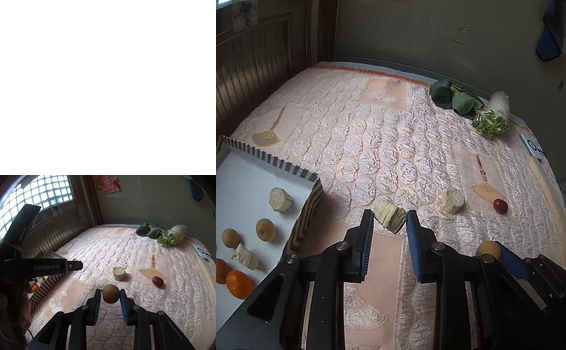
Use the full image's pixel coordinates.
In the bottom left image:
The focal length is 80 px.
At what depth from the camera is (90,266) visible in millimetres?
250

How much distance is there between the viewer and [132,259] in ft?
0.779

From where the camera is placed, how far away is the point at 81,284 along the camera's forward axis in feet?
0.670

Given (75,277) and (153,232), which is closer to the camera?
(75,277)

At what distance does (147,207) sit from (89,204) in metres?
0.463

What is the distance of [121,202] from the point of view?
0.489 meters

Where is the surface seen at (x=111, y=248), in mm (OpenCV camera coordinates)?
(10, -84, 306)

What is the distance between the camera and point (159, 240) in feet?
0.893

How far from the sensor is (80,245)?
386mm

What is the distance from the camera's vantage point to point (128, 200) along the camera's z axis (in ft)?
1.493

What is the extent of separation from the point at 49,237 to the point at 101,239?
13.51 inches

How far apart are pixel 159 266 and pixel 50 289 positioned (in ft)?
1.091

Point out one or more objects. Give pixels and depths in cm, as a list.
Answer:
- red date (157, 281): 15.3 cm
- round brown fruit (111, 295): 10.7 cm
- cut pale chunk (119, 275): 18.4 cm

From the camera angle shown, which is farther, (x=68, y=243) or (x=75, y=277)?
(x=68, y=243)

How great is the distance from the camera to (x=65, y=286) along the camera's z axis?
211 millimetres

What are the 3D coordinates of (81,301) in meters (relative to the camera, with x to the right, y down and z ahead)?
(-0.060, 0.069, 0.171)

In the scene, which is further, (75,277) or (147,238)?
(147,238)

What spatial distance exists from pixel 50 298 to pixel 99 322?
0.161 m
